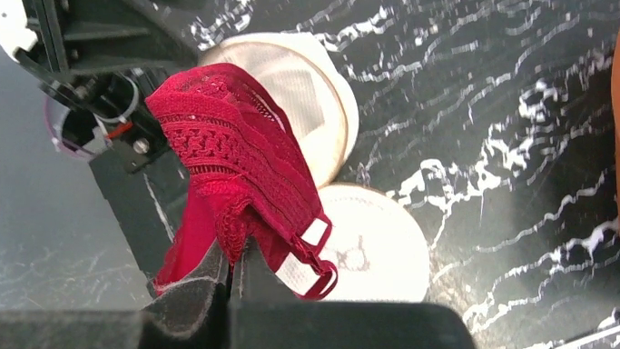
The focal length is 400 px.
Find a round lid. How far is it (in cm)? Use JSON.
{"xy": [376, 247], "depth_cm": 39.8}
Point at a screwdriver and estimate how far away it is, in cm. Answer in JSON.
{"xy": [598, 334], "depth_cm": 33.2}
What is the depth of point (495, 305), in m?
0.360
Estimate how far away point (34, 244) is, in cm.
51.4
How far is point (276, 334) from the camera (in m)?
0.032
